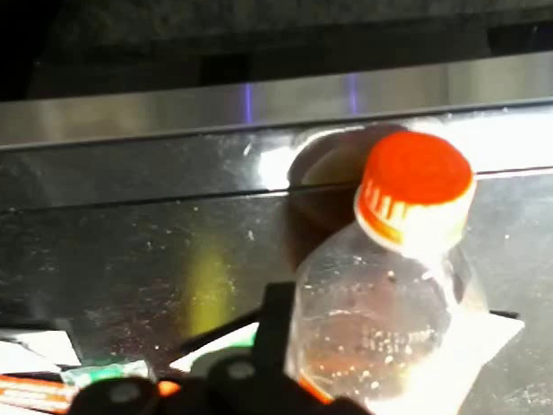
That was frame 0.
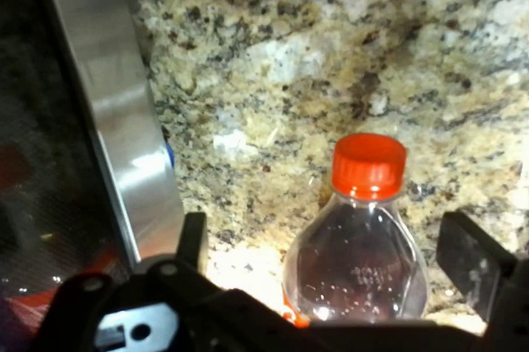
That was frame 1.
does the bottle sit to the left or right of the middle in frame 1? Right
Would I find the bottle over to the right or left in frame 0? Right
